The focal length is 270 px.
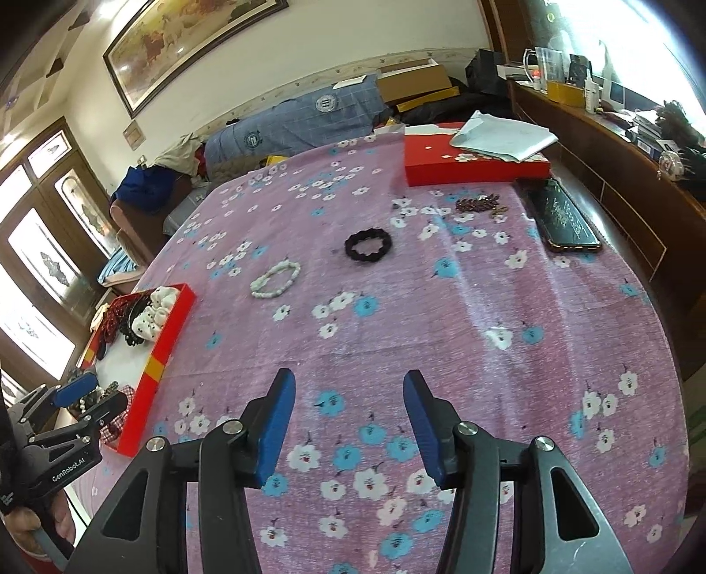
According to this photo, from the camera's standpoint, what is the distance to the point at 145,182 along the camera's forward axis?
1.32 metres

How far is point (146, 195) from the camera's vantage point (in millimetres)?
1360

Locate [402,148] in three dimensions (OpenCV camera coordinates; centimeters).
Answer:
(11.3, -32.9, 49.4)

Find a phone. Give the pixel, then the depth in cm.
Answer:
(563,217), 24.5 cm

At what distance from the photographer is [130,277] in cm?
186.0

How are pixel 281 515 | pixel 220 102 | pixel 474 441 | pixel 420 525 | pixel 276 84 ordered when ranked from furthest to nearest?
pixel 220 102, pixel 276 84, pixel 281 515, pixel 420 525, pixel 474 441

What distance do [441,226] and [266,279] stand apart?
22.6 centimetres

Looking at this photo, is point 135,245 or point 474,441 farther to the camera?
point 135,245

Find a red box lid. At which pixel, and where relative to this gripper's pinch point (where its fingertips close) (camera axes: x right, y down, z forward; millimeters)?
[472, 166], offset (179, -237, 197)

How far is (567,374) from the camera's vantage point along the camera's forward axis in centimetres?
14.6

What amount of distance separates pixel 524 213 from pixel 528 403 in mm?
227

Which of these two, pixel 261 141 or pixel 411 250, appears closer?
pixel 411 250

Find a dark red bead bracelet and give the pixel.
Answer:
[479,205]

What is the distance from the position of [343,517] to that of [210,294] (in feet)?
1.09

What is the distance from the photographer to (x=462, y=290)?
228mm

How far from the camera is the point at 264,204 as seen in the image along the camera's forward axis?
500 millimetres

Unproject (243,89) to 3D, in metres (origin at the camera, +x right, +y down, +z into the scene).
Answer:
(-0.781, -1.598, 1.430)

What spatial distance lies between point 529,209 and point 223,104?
7.470 ft

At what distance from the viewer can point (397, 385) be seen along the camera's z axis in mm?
202

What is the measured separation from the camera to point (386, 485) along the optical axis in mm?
155
